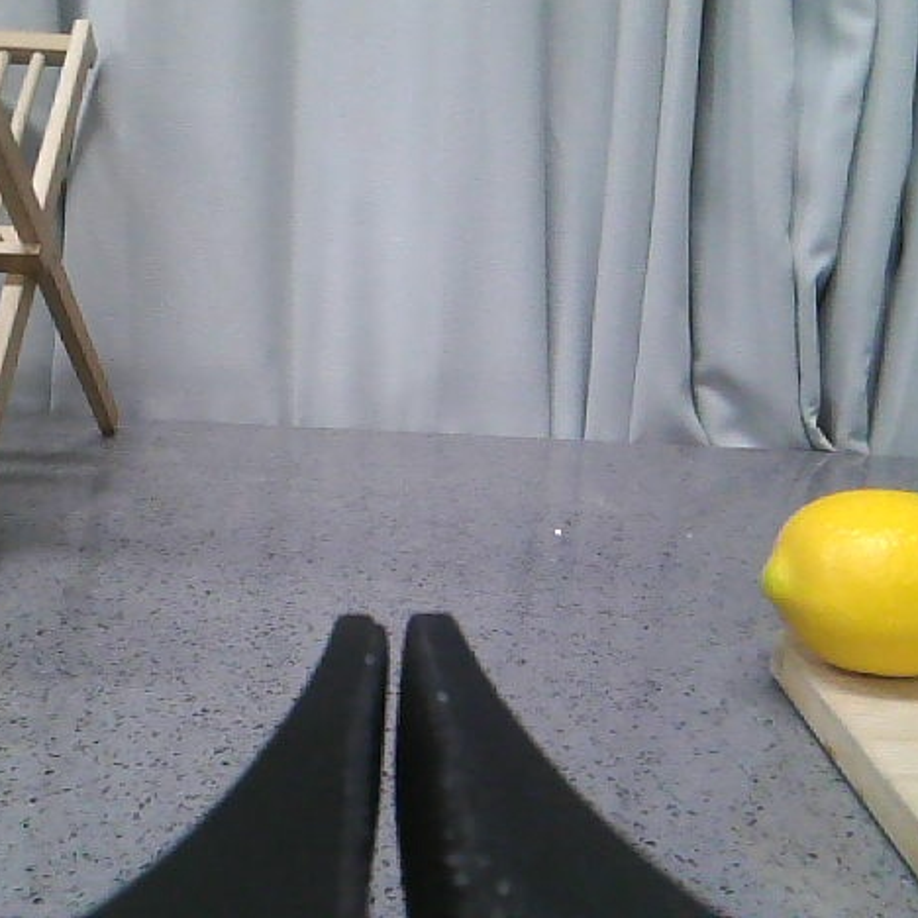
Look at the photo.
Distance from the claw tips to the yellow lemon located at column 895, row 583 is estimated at 25.9 cm.
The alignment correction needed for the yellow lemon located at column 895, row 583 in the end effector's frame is 16.4 cm to the right and 9.3 cm down.
